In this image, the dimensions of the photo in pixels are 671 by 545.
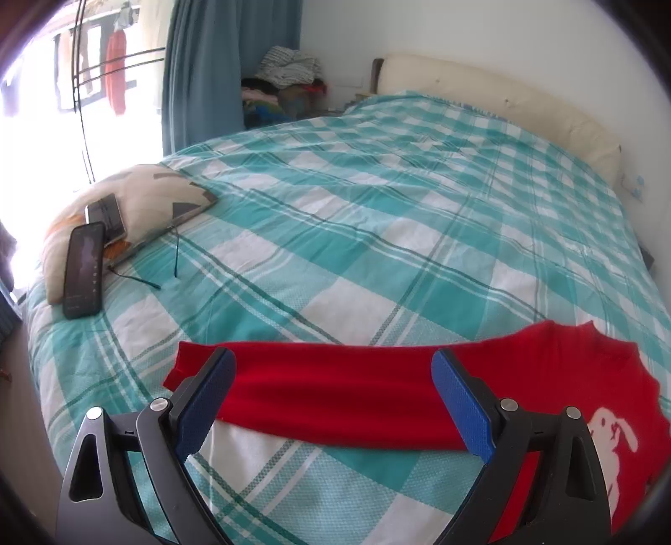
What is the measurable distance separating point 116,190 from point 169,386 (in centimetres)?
45.1

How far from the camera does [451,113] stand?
103.5 centimetres

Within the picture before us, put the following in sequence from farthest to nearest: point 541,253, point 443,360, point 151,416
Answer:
point 541,253 > point 443,360 > point 151,416

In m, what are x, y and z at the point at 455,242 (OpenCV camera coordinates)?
(0.184, -0.054, 0.355)

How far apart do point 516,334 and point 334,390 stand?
21.0 centimetres

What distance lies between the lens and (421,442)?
163 mm

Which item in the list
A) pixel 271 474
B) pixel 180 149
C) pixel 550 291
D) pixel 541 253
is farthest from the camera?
pixel 180 149

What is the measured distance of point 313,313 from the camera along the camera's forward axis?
26.2 cm

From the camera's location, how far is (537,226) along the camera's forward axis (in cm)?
45.0

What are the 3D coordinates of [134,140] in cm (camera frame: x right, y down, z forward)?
(-134.0, -93.6, 118.6)

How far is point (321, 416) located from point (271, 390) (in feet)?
0.15

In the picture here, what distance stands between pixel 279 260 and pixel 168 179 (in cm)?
34.0

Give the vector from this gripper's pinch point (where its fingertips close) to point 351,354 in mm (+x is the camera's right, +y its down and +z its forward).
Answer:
(17, 32, 94)

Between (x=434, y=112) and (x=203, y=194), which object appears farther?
(x=434, y=112)

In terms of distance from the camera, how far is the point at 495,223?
0.42m

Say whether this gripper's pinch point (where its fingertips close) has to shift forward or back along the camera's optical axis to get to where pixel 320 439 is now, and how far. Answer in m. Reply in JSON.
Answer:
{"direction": "forward", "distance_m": 0.039}

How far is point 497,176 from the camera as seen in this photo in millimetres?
701

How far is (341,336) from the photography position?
24.4cm

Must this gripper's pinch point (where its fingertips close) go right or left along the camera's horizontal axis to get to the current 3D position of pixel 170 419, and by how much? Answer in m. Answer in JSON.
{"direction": "left", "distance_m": 0.051}

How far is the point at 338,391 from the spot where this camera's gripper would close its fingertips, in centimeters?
8.7

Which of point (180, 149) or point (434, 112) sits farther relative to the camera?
point (180, 149)

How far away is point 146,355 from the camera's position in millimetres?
206

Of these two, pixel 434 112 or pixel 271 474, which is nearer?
pixel 271 474

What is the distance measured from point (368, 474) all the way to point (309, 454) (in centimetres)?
4.7

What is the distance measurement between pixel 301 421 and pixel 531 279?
0.36 meters

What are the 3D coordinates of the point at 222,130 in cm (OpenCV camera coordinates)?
(-68.3, -92.5, 132.9)

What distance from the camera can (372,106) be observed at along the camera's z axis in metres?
1.24
